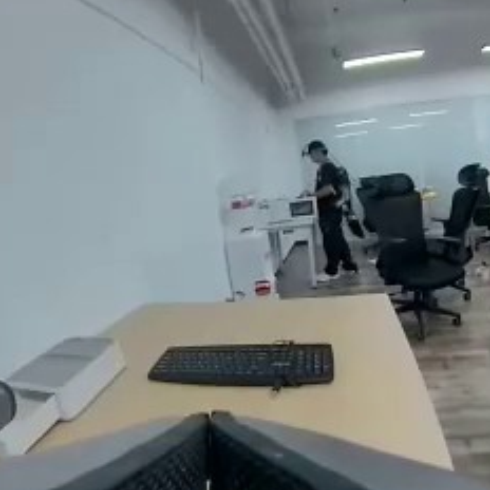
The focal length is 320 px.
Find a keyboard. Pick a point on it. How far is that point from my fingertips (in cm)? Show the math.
Where the fingertips would meet: pixel (196, 406), depth ~ 10.7 cm
Keyboard: pixel (243, 368), depth ~ 70.1 cm
Ahead = object depth - fingertip depth = 70.1 - 10.7 = 59.4 cm
Right of the fingertips ~ 7.0 cm
Down from the fingertips ~ 20.2 cm
Straight-line distance = sqrt(ahead**2 + right**2 + down**2) = sqrt(59.4**2 + 7.0**2 + 20.2**2) = 63.1 cm
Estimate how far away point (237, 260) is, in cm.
235.4
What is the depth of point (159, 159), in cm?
161.0
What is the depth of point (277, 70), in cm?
356.2
